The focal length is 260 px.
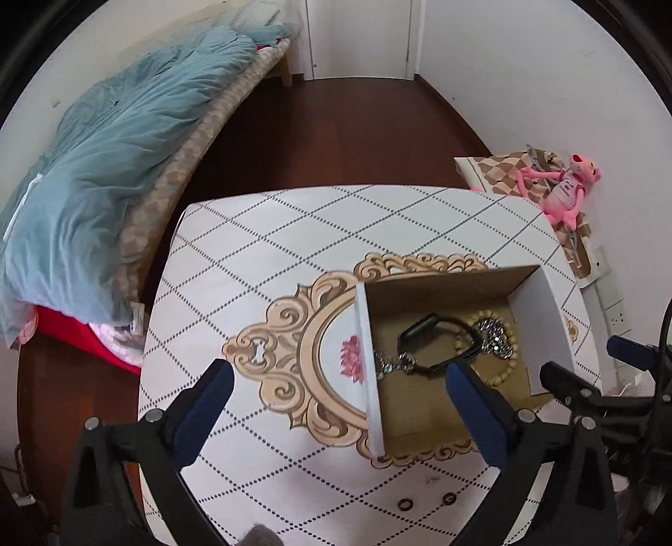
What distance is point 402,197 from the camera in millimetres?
319

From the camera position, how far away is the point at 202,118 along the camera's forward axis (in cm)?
48.8

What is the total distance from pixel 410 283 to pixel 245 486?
0.233 meters

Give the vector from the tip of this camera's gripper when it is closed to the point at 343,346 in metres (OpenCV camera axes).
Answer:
(0.005, 0.021, 0.103)

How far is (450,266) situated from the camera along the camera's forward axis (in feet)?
0.882

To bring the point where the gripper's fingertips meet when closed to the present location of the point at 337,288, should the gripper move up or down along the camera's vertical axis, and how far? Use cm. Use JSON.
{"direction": "up", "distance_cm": 3.2}

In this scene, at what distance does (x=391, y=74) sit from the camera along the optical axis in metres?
1.618

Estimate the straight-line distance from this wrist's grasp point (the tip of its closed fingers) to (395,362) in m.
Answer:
0.111

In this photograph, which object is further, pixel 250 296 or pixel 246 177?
pixel 246 177

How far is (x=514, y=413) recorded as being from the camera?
64 mm

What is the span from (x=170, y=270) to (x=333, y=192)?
238 millimetres

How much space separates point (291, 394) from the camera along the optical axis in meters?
0.214

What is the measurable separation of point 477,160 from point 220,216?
79.5 centimetres

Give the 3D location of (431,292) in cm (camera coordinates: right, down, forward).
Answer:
(7.8, 0.6, 20.6)

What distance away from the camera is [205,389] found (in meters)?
0.082

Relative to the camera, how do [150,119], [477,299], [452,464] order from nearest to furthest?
[452,464]
[477,299]
[150,119]

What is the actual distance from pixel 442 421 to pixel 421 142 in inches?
52.02

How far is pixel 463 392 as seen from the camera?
0.296ft

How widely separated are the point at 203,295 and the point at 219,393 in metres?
0.202

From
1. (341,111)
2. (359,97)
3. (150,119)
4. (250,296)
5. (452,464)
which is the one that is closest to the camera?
(452,464)

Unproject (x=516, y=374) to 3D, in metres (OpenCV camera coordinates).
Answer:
(0.183, 0.090, 0.207)

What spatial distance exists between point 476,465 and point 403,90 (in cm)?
219.3

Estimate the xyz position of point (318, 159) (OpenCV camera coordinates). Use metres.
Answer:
(-0.086, -0.567, 1.063)

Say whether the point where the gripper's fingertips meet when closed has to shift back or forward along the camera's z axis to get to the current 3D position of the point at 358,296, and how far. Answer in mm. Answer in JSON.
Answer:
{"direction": "forward", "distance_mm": 47}

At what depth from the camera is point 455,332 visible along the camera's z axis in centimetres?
23.2

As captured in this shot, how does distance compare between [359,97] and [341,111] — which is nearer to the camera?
[341,111]

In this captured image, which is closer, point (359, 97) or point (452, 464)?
point (452, 464)
